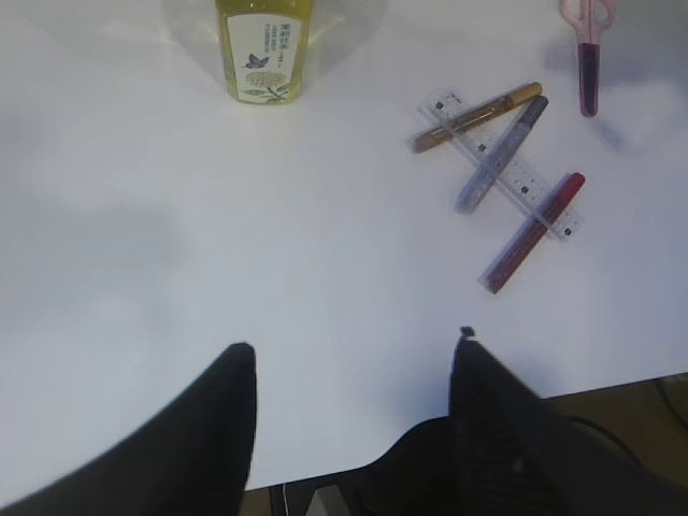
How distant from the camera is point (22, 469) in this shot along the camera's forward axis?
14.21 inches

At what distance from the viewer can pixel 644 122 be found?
0.49 m

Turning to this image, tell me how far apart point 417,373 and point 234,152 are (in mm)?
228

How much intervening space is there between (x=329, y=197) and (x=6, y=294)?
0.24m

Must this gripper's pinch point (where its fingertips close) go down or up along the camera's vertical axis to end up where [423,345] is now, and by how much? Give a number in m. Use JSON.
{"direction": "down", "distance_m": 0.052}

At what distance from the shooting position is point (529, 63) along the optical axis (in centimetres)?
48.0

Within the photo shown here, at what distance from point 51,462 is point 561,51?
0.53 meters

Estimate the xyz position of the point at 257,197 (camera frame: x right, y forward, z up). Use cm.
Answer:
(-6.9, 41.9, 3.5)

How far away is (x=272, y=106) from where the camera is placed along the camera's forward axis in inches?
17.08

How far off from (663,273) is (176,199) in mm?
417

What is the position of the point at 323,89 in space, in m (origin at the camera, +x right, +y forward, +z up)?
(-0.018, 0.444, 0.127)

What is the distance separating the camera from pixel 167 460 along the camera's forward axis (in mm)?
74

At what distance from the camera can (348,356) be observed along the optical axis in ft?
1.35

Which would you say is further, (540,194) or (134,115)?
(540,194)

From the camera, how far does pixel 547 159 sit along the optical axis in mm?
467

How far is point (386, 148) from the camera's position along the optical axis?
0.44 m

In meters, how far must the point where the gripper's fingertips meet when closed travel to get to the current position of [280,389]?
0.29

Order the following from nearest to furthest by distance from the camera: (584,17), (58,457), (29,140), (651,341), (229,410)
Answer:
(229,410)
(58,457)
(29,140)
(651,341)
(584,17)

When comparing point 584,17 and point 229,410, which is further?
point 584,17

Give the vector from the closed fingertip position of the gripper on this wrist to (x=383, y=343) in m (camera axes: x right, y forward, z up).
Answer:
(0.028, 0.296, -0.049)

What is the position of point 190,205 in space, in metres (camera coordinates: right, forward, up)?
(-0.119, 0.410, 0.027)

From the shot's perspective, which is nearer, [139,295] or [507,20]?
[139,295]

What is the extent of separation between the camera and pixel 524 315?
44.0cm

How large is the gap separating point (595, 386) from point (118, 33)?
0.48 meters

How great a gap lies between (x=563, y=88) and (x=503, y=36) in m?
0.07

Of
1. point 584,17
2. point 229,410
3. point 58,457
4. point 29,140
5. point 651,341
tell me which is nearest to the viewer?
point 229,410

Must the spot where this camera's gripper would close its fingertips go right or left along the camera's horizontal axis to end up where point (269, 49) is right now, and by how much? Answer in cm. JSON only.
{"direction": "left", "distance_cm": 5.1}
